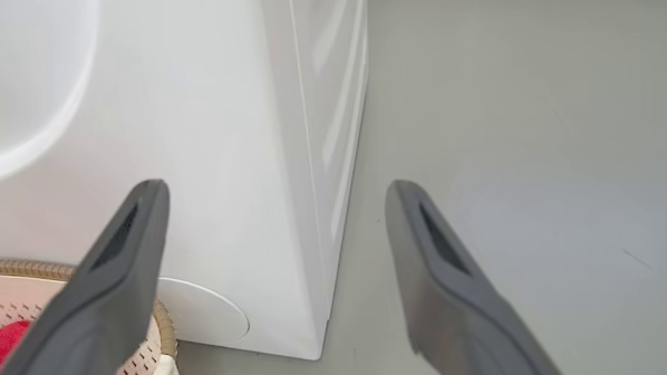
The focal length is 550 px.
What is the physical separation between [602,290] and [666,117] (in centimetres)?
29.8

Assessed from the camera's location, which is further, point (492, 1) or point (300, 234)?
point (492, 1)

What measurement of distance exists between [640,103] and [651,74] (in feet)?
0.236

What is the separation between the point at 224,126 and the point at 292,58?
5.5cm

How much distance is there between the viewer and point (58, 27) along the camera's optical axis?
284mm

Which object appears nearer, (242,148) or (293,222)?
(242,148)

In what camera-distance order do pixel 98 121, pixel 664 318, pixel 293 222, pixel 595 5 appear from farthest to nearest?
pixel 595 5 > pixel 664 318 > pixel 293 222 > pixel 98 121

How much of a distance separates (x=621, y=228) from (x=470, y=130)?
0.211 metres

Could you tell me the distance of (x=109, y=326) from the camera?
76 millimetres

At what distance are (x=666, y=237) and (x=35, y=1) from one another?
24.95 inches

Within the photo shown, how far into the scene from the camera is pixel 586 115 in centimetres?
75.7

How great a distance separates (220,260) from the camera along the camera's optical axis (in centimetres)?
40.4

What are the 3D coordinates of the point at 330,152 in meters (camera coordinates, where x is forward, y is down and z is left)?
(0.488, -0.031, 0.004)

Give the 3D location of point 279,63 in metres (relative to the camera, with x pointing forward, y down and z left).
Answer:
(0.282, -0.065, 0.029)

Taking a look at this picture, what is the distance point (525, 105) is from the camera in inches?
30.62

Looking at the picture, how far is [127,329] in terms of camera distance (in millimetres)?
82

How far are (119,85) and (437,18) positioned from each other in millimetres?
759

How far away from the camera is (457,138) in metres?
0.742

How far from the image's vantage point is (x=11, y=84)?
1.062ft

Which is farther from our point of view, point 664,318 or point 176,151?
point 664,318

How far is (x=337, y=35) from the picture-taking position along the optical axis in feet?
1.542

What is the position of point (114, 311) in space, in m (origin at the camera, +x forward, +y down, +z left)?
(0.077, 0.018, 0.032)

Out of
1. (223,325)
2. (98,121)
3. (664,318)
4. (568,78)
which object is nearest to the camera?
(98,121)
